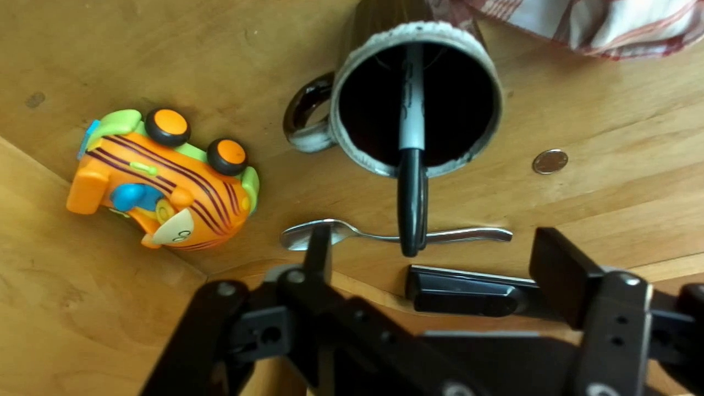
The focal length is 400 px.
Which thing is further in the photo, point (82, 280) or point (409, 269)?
point (409, 269)

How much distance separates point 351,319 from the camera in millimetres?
92

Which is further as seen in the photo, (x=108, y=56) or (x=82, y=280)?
(x=82, y=280)

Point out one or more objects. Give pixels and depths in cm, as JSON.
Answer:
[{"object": "coin", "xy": [550, 161], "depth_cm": 30.4}, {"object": "spoon", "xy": [467, 236], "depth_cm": 36.9}, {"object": "dark cup", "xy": [423, 33], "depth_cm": 14.8}, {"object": "wooden desk", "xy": [259, 60], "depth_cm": 25.1}, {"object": "checked cloth", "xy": [610, 24], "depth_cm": 17.9}, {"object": "marker", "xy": [411, 151], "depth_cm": 18.9}]

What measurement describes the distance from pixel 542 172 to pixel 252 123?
22.1 cm

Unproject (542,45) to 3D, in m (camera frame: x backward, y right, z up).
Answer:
(-0.239, 0.111, 0.091)

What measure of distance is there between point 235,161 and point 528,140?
21.0 cm

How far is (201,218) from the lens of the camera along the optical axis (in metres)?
0.278

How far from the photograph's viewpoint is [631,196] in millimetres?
328

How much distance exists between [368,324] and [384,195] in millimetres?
250

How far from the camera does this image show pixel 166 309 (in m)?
0.388

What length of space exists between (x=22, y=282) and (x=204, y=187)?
0.503 feet

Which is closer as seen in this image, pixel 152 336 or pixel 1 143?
pixel 1 143

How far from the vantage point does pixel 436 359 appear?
0.077 m

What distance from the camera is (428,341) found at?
0.306 feet

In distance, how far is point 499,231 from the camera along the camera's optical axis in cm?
36.4

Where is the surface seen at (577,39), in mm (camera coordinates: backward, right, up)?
(-197, 108, 78)

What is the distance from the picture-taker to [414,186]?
187mm
